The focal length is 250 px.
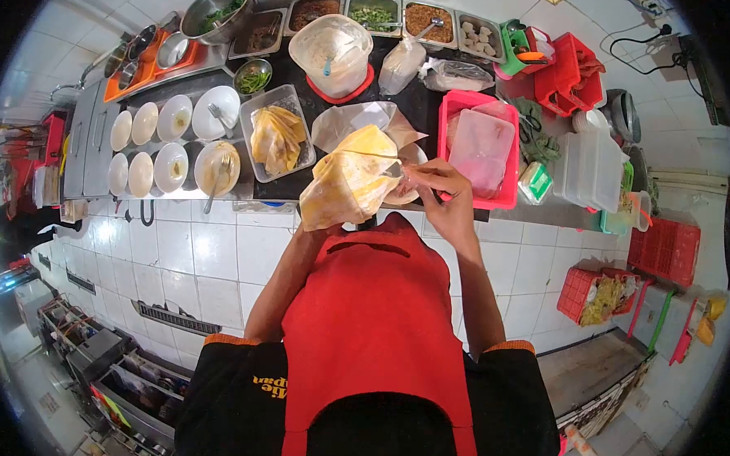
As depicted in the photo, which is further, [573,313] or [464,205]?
[573,313]

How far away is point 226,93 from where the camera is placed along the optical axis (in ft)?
1.899

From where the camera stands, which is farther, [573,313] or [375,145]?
[573,313]

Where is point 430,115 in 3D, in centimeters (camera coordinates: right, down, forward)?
(18.7, -32.3, 65.4)

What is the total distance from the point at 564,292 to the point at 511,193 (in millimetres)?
1855

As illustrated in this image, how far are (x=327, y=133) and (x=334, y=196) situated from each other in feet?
1.083

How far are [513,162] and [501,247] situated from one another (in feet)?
4.159

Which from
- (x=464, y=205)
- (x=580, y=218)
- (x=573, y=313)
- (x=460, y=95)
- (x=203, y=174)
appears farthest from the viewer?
(x=573, y=313)

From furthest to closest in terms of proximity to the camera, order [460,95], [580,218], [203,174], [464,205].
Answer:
1. [580,218]
2. [203,174]
3. [460,95]
4. [464,205]

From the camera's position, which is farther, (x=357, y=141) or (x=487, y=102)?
(x=487, y=102)

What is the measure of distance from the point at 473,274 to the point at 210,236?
5.836 feet

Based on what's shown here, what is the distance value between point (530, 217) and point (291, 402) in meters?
0.864

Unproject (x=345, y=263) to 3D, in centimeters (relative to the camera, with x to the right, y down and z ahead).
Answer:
(-3.3, 6.0, 42.3)

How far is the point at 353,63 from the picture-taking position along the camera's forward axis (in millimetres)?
452

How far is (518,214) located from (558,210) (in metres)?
0.209

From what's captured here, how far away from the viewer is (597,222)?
29.89 inches

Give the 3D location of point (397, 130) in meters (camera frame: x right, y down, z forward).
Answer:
(0.082, -0.244, 0.594)

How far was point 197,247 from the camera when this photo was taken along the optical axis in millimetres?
1582

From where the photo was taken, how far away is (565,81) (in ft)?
1.655

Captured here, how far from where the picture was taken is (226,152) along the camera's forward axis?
0.625 m

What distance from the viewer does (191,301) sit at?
1613 mm

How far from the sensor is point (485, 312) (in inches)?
15.22

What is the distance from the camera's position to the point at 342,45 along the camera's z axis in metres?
0.502
